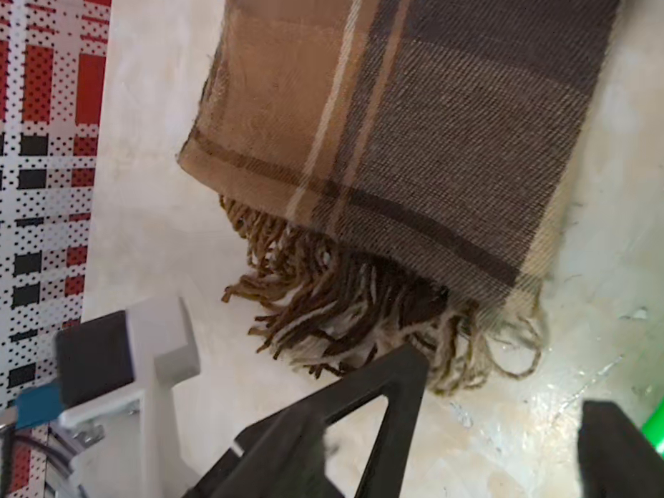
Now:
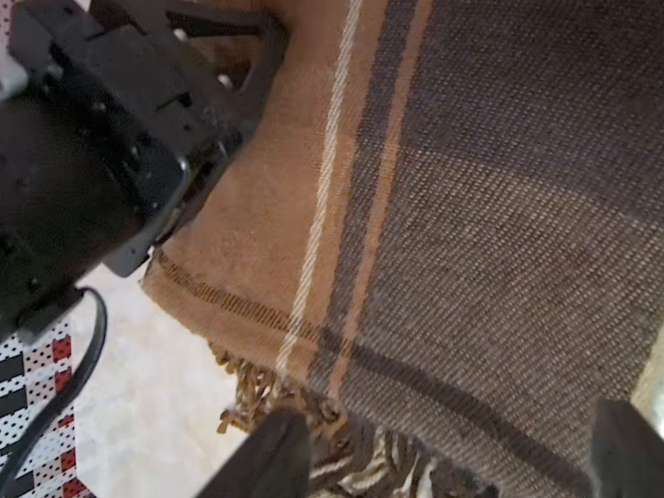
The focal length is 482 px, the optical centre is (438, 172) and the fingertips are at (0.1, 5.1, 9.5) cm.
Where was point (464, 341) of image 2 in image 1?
[433, 181]
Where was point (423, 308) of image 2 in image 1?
[406, 157]
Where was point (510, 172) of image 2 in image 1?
[477, 56]
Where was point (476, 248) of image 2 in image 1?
[448, 112]
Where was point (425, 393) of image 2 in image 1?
[401, 221]
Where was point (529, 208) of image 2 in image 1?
[487, 82]
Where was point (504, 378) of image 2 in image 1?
[460, 206]
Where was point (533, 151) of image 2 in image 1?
[494, 41]
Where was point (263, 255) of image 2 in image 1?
[285, 127]
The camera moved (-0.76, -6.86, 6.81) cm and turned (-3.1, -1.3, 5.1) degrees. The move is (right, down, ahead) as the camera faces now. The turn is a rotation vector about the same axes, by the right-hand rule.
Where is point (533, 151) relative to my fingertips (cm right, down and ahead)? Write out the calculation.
Same point in image 1: (494, 41)
Lens distortion: small, but non-square pixels can throw off triangulation
Depth by eye: about 16.5 cm
Right of the camera = (x - centre x) * depth / focal length = (533 - 438) * 16.5 / 482 = 3.3 cm
Down from the camera = (y - centre y) * depth / focal length = (151 - 172) * 16.5 / 482 = -0.7 cm
Offset = (right, down, depth) - fingertips = (3.3, -0.7, 16.5) - (0.1, 5.1, 9.5) = (3.2, -5.8, 7.0) cm
Between the fingers? no
